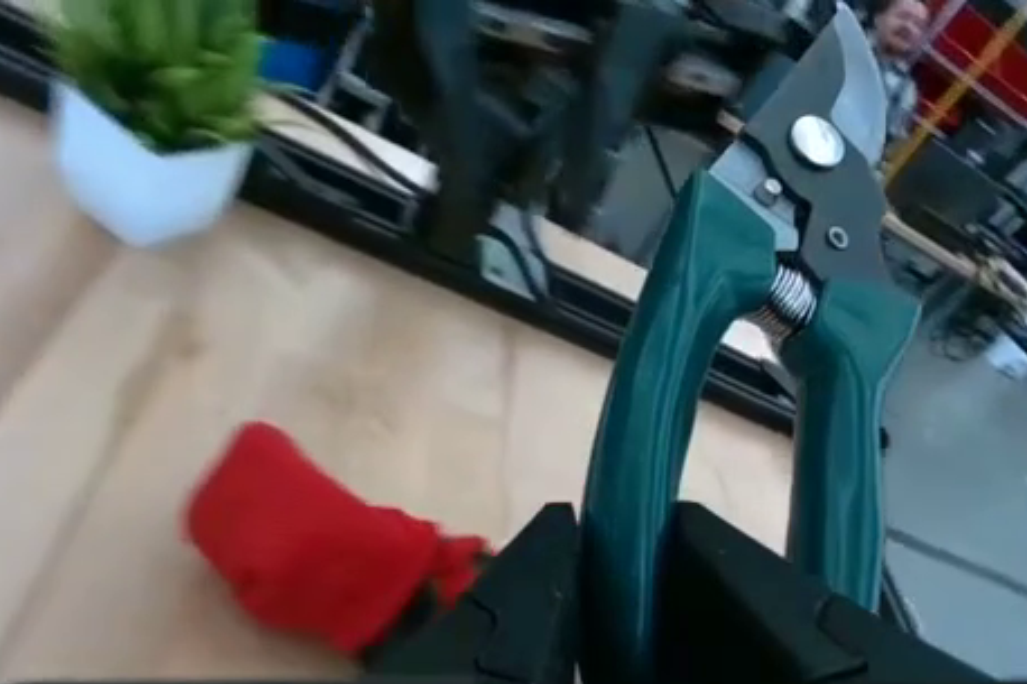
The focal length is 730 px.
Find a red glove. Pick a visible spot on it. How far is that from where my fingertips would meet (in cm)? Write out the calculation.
Where the fingertips would meet: pixel (621, 531), depth ≈ 10.9 cm
Red glove: pixel (328, 561), depth ≈ 26.7 cm
Ahead = object depth − fingertip depth = 26.7 − 10.9 = 15.8 cm
Right of the fingertips ≈ -9.3 cm
Down from the fingertips ≈ 3.8 cm
Straight-line distance = √(ahead² + right² + down²) = √(15.8² + (-9.3)² + 3.8²) = 18.7 cm
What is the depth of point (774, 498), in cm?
56.6
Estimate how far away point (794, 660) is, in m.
0.062
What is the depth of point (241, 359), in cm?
38.4
